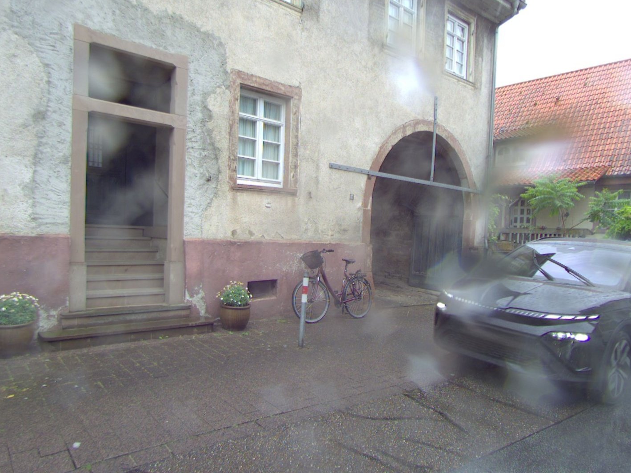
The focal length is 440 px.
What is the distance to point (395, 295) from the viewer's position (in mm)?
10437

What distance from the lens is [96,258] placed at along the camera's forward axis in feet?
20.1

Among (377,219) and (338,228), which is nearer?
(338,228)

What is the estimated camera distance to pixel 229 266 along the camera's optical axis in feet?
21.5

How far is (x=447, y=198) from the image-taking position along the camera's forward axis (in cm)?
1160

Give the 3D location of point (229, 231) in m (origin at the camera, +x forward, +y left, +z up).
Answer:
(6.57, 1.31, 0.07)

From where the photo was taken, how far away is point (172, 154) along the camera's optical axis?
599 centimetres

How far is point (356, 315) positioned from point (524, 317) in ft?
10.6

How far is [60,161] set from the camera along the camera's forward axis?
5017 mm

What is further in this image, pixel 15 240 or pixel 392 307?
pixel 392 307

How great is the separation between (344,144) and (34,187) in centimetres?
515

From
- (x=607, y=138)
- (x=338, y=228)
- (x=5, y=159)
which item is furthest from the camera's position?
(x=607, y=138)

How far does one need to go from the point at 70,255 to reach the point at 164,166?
74.5 inches

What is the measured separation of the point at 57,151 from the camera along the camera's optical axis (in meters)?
5.00

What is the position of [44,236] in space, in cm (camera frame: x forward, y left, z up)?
(487, 316, -1)

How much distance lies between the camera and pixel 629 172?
17741 millimetres

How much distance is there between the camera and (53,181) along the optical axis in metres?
4.97

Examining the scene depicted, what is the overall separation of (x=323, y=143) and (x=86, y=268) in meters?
4.37

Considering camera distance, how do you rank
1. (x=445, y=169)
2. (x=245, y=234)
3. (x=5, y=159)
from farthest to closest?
1. (x=445, y=169)
2. (x=245, y=234)
3. (x=5, y=159)

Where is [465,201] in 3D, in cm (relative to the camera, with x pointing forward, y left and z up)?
(1119, -369, 83)

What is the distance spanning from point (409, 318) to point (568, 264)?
3216 mm

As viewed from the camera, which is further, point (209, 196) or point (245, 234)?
point (245, 234)

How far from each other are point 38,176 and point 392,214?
386 inches
